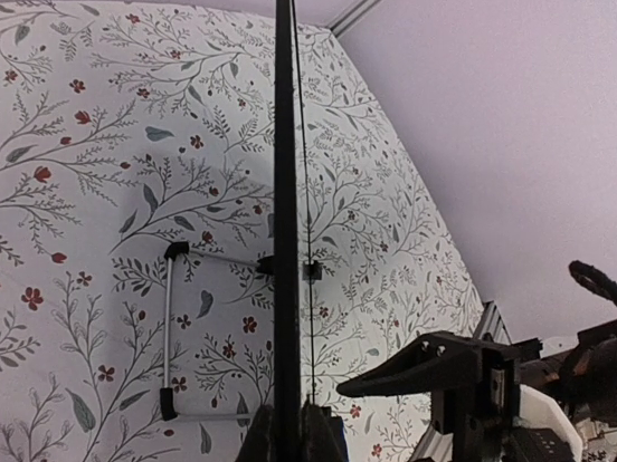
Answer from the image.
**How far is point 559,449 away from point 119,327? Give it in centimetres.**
I'd say 29.3 cm.

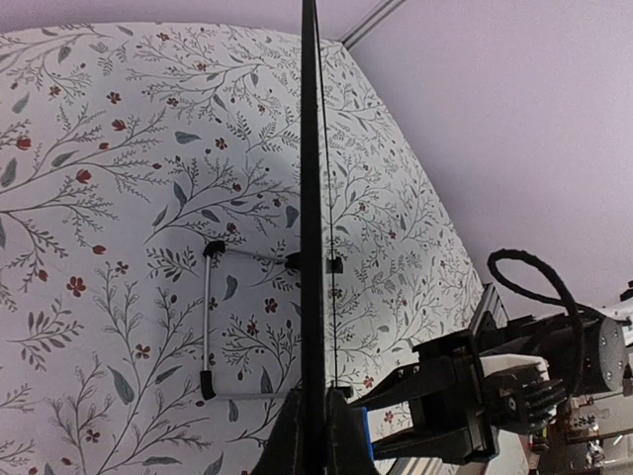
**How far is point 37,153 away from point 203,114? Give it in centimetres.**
I'd say 20.6 cm.

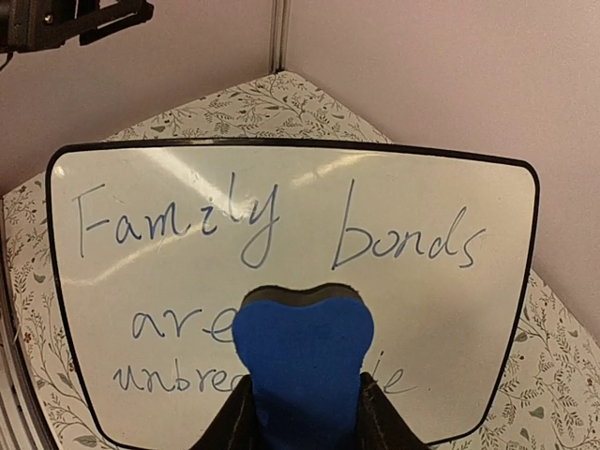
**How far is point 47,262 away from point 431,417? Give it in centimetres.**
I'd say 53.6 cm.

